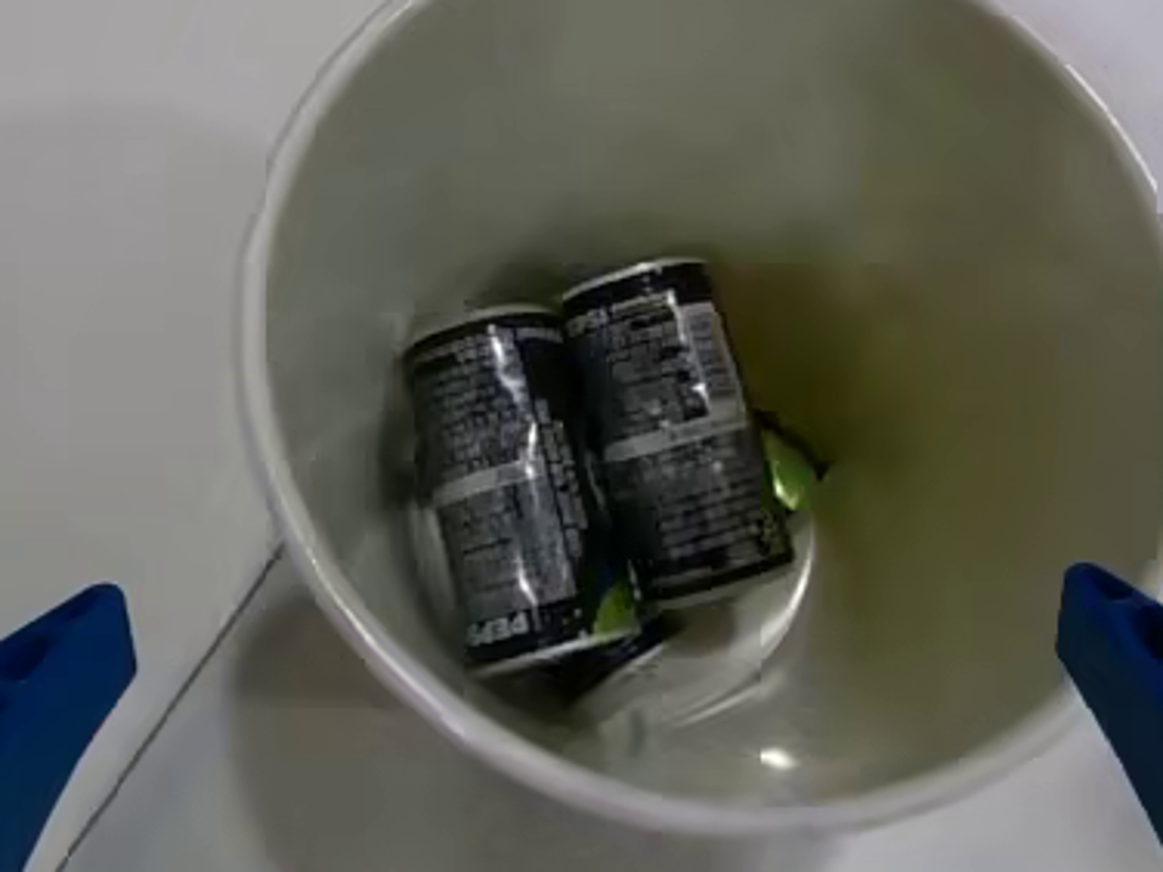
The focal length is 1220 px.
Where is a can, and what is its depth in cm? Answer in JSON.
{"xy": [688, 480], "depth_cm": 33.8}
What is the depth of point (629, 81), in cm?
34.0
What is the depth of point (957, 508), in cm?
34.9
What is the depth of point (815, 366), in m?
0.424
